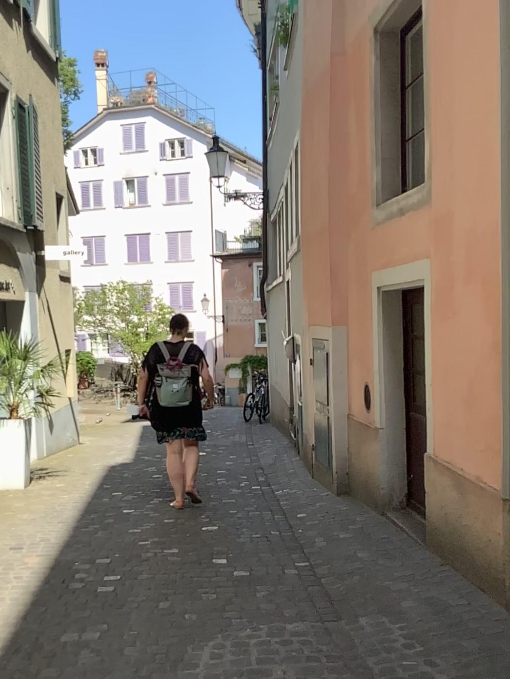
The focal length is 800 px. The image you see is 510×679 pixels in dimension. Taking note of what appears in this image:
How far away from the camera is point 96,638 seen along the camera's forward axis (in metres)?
3.58

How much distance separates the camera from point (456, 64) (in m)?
4.18

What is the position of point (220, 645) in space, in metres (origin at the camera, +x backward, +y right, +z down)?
(-3.47, -0.15, 1.35)

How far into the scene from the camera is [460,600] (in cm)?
381

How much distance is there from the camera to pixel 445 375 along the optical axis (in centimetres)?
441

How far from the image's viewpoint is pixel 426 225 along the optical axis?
4693mm

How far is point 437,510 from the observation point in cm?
455

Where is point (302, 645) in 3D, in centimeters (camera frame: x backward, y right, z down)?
(-346, 21, 135)

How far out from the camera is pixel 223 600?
411 cm

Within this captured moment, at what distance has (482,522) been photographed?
12.7 ft

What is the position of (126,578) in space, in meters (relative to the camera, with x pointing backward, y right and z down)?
(-4.53, -0.74, 1.37)

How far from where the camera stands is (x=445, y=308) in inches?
173
